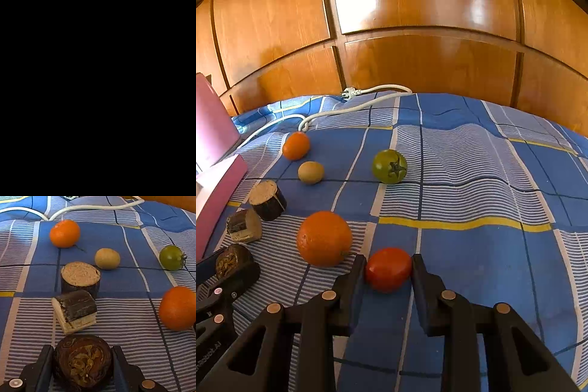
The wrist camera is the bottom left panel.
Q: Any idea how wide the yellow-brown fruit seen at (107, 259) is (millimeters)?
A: Something like 30 millimeters.
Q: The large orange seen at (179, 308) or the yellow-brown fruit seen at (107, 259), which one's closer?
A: The large orange is the nearer one.
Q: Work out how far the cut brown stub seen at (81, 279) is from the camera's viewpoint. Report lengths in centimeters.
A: Close to 14.8 centimeters.
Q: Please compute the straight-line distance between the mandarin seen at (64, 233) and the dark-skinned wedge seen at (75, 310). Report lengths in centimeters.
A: That's roughly 13.0 centimeters.
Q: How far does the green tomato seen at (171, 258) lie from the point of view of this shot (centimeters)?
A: 18.9 centimeters or so.
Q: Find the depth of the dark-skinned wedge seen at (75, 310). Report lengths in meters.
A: Around 0.119 meters.
